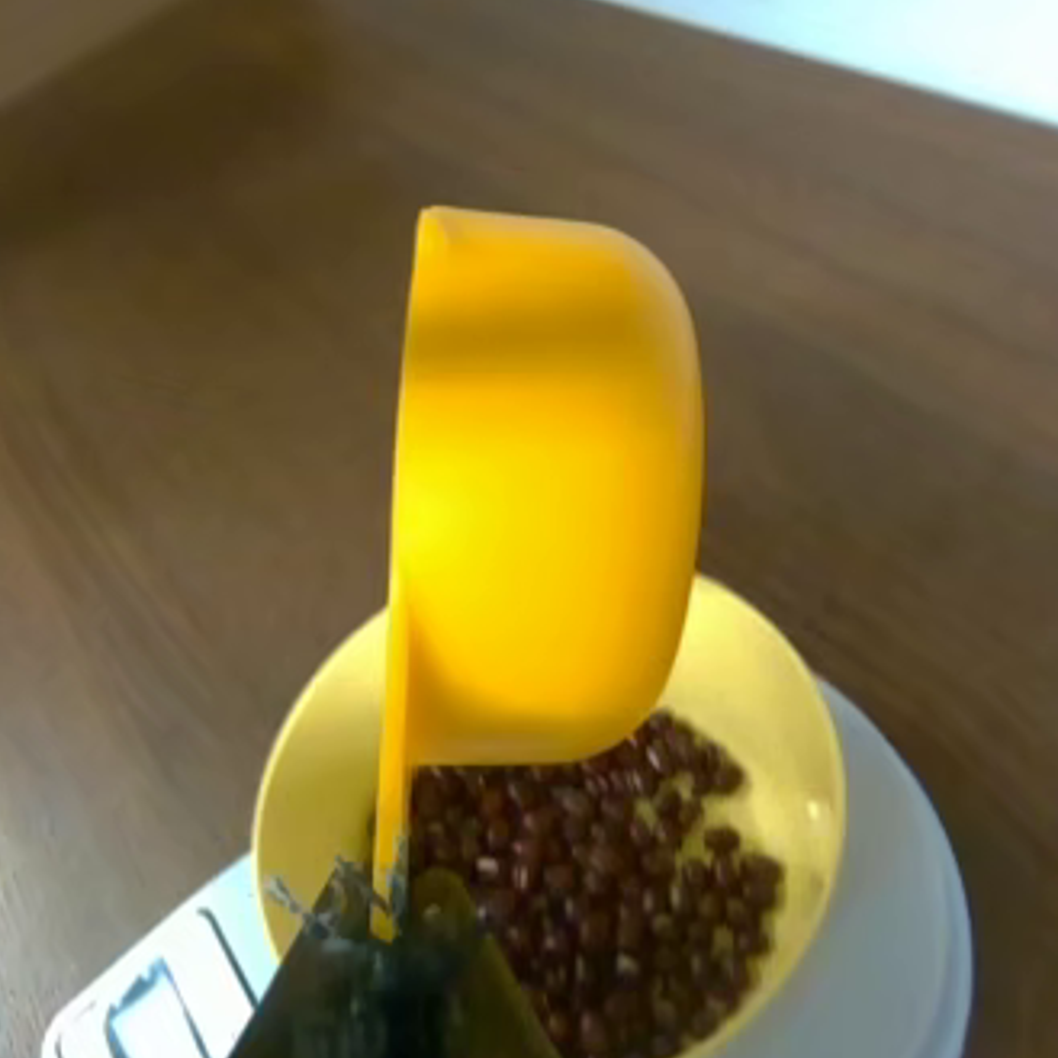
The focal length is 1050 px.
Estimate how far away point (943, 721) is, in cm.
27.8
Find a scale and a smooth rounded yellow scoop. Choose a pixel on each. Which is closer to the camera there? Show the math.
Scale: pixel (850, 1049), depth ≈ 20.3 cm
Smooth rounded yellow scoop: pixel (551, 413), depth ≈ 10.3 cm
Depths: 10.3 < 20.3
Closer to the camera: smooth rounded yellow scoop
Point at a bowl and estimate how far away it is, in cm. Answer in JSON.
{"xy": [744, 689], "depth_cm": 22.8}
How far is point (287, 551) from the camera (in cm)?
39.8
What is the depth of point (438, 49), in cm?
64.1
